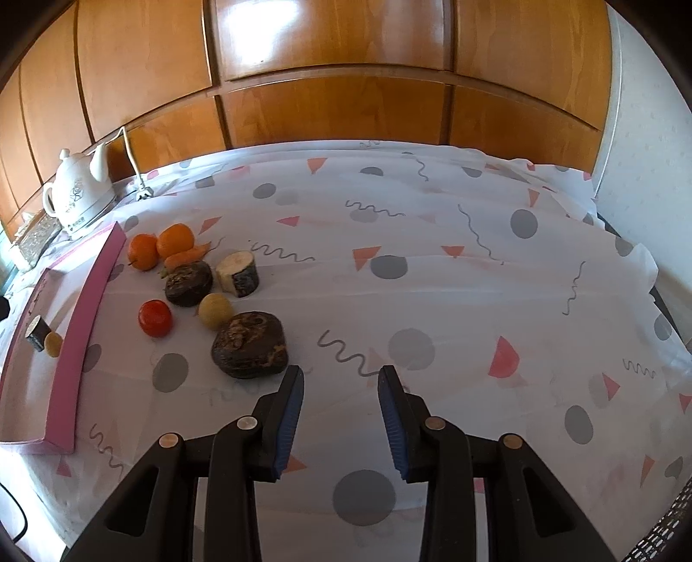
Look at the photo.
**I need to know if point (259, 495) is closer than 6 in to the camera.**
yes

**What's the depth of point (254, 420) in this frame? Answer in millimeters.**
76

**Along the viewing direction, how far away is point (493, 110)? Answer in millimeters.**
313

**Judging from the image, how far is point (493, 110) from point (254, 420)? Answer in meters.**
0.526

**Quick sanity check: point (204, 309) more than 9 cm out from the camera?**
yes

